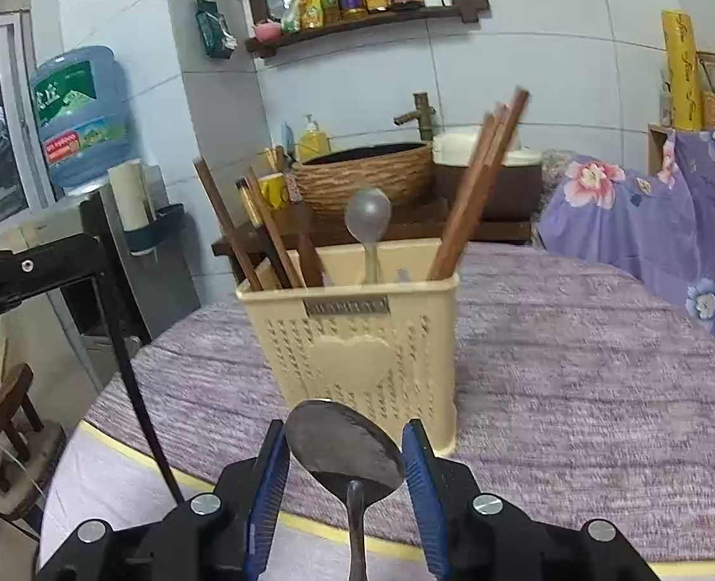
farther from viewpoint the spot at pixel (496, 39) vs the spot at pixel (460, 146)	the spot at pixel (496, 39)
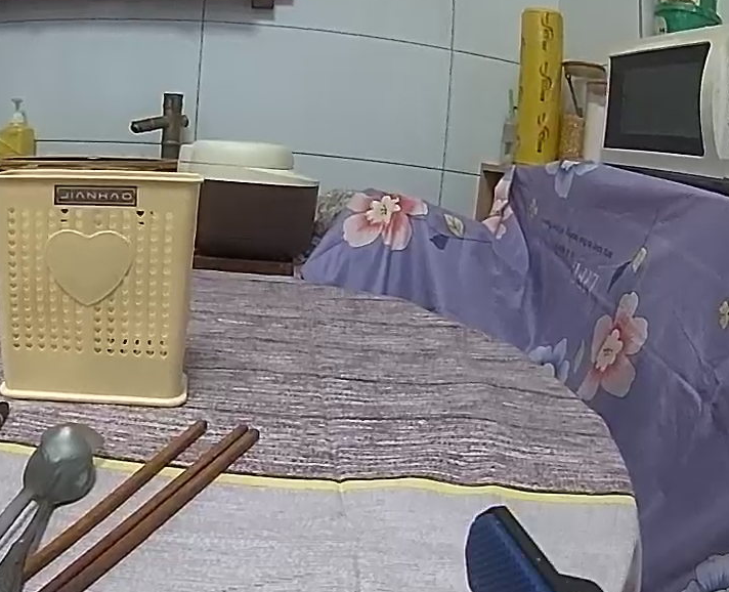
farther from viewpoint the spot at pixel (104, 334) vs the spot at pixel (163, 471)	the spot at pixel (104, 334)
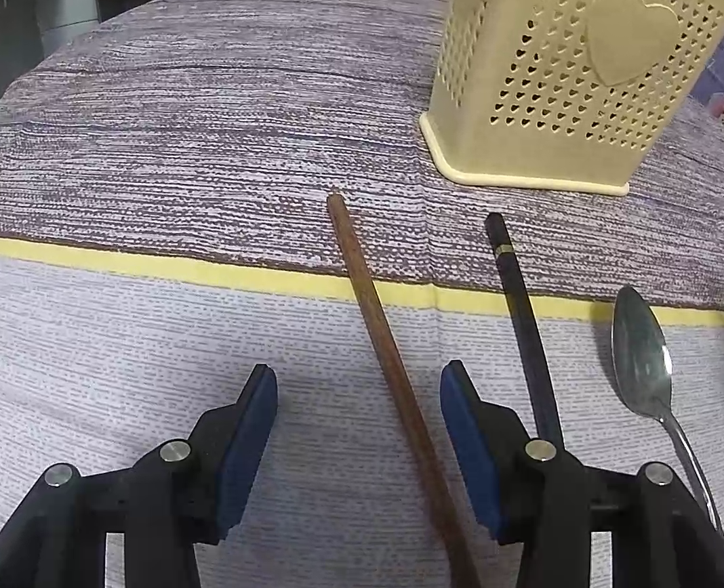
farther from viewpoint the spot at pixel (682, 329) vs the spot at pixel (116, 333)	the spot at pixel (682, 329)
